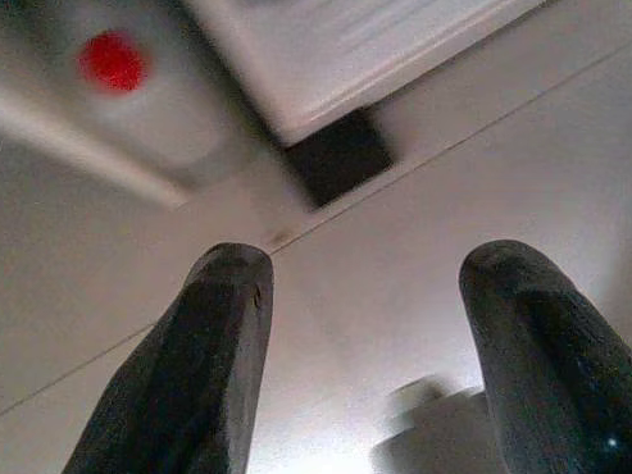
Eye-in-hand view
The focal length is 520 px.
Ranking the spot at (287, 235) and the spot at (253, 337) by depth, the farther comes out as the spot at (287, 235).
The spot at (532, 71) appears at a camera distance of 56.2 centimetres.
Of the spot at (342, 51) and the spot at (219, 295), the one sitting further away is the spot at (342, 51).
